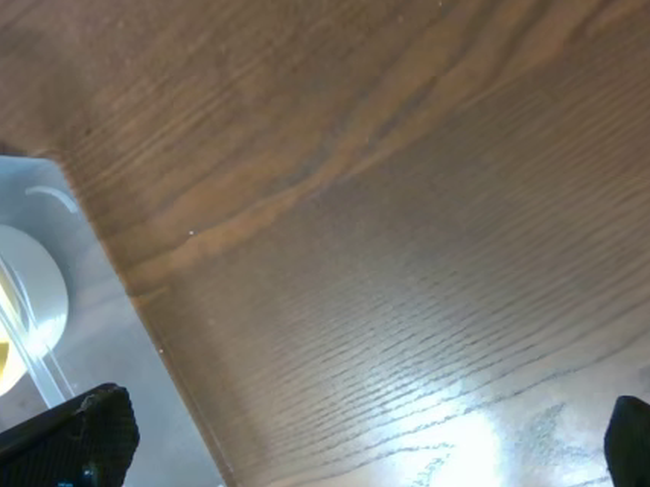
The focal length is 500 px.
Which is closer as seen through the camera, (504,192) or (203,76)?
(504,192)

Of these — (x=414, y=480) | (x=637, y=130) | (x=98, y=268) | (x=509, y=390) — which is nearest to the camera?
(x=637, y=130)

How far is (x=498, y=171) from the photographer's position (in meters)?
0.27

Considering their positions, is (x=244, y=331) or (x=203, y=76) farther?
(x=244, y=331)

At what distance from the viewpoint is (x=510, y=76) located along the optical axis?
0.26 meters

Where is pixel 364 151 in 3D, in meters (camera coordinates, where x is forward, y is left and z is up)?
(0.288, -0.024, 0.054)

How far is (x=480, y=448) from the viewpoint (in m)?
0.30

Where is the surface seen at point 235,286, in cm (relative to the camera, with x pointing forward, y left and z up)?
(32.5, 5.7, -2.8)

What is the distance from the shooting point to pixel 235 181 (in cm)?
31.3

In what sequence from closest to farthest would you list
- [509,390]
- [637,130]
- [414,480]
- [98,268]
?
[637,130] → [509,390] → [414,480] → [98,268]

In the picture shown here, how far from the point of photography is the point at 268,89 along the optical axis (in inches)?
11.69

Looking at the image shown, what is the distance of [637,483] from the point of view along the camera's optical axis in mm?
79

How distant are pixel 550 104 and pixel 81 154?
292 millimetres

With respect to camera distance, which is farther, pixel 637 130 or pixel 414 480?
pixel 414 480

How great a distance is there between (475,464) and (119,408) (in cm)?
26.8

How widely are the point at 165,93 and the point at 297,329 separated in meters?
0.17

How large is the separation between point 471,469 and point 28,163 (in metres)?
0.35

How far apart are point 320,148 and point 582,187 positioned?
0.492 ft

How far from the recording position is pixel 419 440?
1.018 feet

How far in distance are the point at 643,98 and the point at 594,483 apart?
0.23 m

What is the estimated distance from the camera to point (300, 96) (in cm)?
29.3

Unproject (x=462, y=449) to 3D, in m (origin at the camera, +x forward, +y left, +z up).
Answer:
(0.304, -0.087, -0.131)

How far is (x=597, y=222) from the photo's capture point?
10.31 inches
